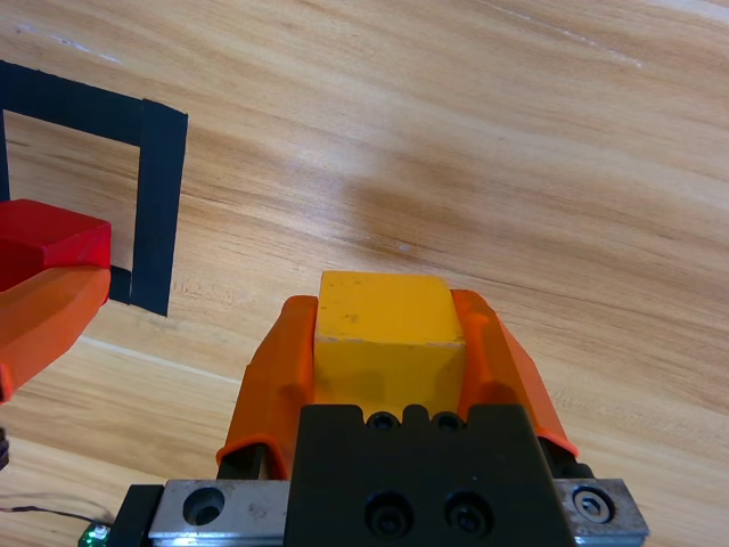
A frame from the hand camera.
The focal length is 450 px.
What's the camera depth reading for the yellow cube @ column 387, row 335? 12.0 cm
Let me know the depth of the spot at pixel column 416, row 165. 18.8 cm
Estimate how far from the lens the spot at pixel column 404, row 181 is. 19.1 cm
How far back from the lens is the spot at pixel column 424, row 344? 11.8 cm
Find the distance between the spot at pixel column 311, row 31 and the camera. 17.0 cm
